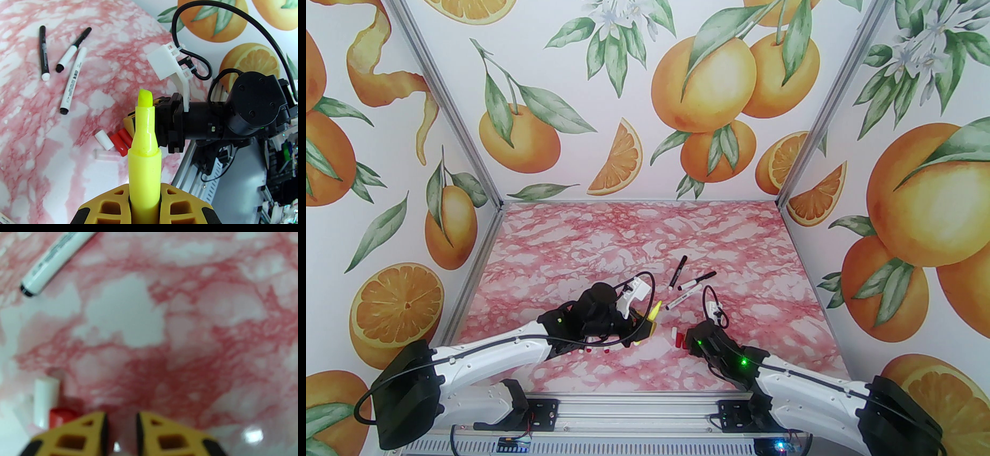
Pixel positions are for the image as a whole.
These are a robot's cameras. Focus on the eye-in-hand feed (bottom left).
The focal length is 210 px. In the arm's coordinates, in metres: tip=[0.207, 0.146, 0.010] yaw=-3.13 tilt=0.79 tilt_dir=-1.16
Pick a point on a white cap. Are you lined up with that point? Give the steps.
White cap: at (44, 400)
Going straight down, the gripper lands at: (135, 418)
Offset right in the image ≈ -0.051 m
Offset up in the image ≈ 0.007 m
Image right, in the arm's axes = (cos(yaw), sin(yaw)) = (cos(-3.13), sin(-3.13)) = (-1.000, -0.012)
Image up, in the arm's axes = (-sin(yaw), cos(yaw)) = (0.012, -1.000)
Move = offset right × image right + offset up × image up = -0.051 × (-1.000, -0.012) + 0.007 × (0.012, -1.000) = (0.051, -0.006) m
New position = tip + move = (0.207, 0.146) + (0.051, -0.006) = (0.258, 0.140) m
Length of the move = √(0.051² + (-0.006)²) = 0.051 m
Lined up (within 0.02 m)? 0.051 ≥ 0.02, so no
